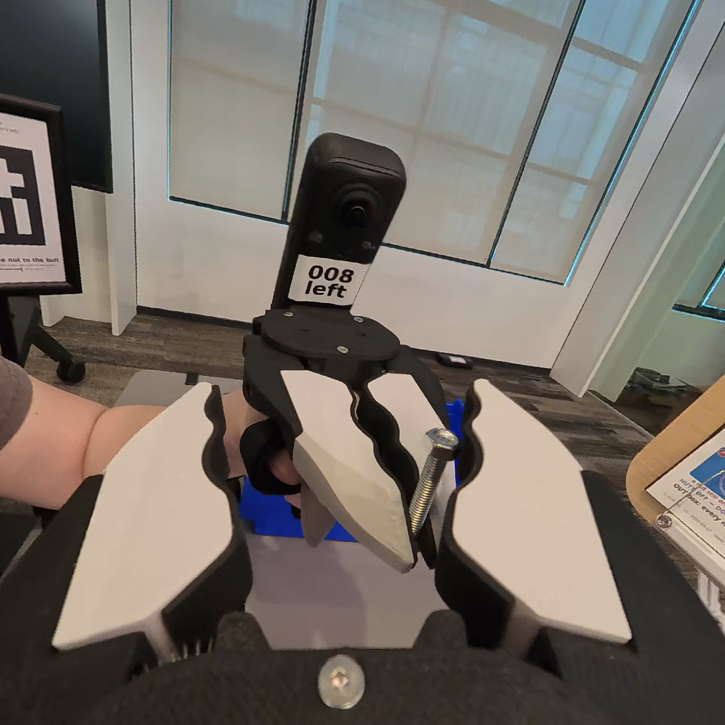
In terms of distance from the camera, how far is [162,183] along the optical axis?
8.166 feet

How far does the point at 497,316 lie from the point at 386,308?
928 mm

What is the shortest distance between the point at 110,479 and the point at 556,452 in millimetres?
100

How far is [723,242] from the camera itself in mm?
3551

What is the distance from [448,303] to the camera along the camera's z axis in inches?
126.23

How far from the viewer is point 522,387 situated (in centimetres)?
322.5

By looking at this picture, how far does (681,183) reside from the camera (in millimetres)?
2869

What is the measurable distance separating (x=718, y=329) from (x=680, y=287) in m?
1.27

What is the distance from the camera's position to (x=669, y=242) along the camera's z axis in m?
3.11

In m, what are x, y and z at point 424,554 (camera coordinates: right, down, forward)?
(0.019, 0.062, 0.123)

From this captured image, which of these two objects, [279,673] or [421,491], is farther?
[421,491]

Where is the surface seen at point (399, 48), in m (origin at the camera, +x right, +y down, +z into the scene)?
(0.201, -1.817, 2.589)

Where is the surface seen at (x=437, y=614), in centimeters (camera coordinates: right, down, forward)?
(1.1, 3.9, 5.8)

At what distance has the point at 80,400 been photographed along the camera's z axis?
0.37 m

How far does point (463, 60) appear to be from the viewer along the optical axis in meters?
2.69

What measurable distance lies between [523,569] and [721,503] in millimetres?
420

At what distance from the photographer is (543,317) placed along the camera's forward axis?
342.0 centimetres

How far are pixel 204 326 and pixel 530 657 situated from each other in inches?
117.11

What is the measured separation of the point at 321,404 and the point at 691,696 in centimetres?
12.6
